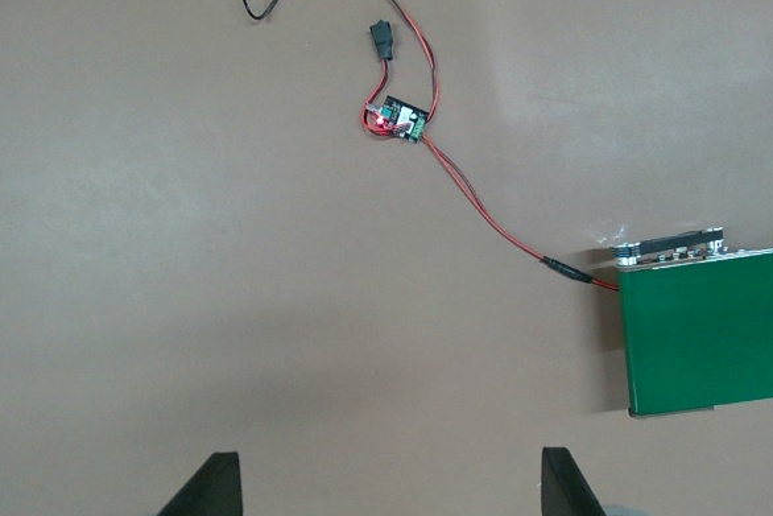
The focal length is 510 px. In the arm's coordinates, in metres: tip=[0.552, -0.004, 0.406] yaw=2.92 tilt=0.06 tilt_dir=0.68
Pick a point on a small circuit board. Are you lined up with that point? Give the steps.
Small circuit board: pixel (400, 114)
Where the gripper would land: (430, 275)
Offset right in the image ≈ -0.029 m
Offset up in the image ≈ 0.175 m
Image right, in the arm's axes = (cos(yaw), sin(yaw)) = (cos(2.92), sin(2.92)) = (-0.976, 0.220)
Image up, in the arm's axes = (-sin(yaw), cos(yaw)) = (-0.220, -0.976)
Move = offset right × image right + offset up × image up = -0.029 × (-0.976, 0.220) + 0.175 × (-0.220, -0.976) = (-0.010, -0.177) m
Target = tip + move = (0.552, -0.004) + (-0.010, -0.177) = (0.542, -0.181) m
Distance to move = √((-0.010)² + (-0.177)²) = 0.177 m
Lined up (within 0.02 m)? 0.177 ≥ 0.02, so no
